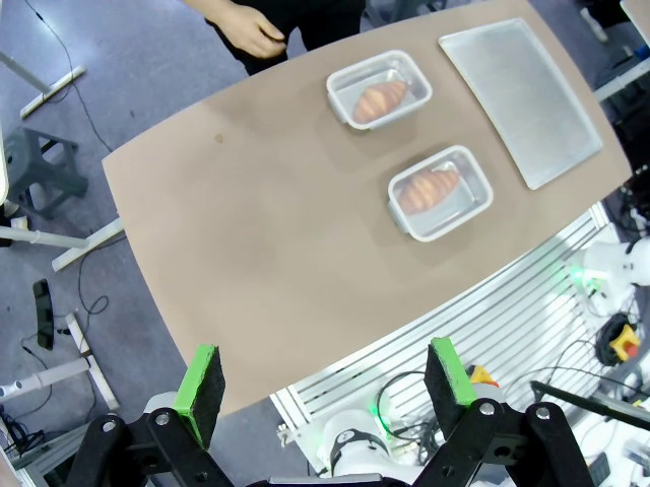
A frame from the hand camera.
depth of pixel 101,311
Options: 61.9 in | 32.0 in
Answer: 61.9 in
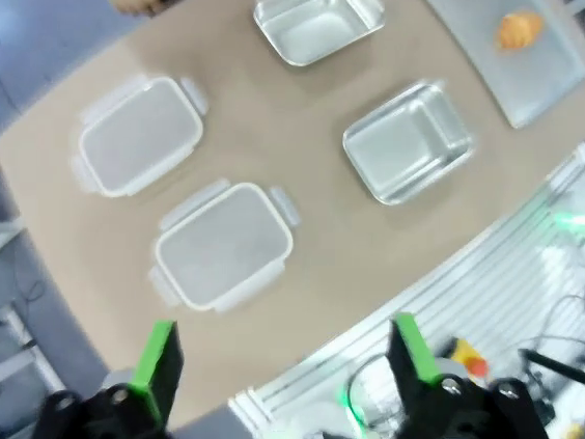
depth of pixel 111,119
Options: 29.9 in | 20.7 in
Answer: 20.7 in
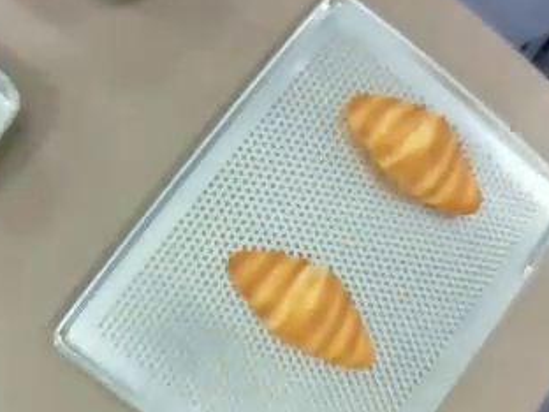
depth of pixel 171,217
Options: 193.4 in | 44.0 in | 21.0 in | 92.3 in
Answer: 21.0 in
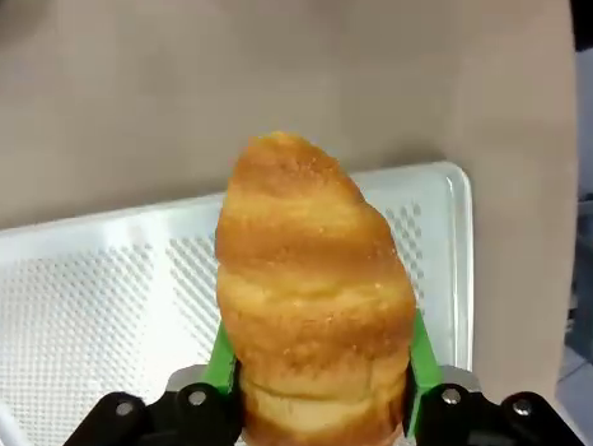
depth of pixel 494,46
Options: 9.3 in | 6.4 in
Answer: 9.3 in
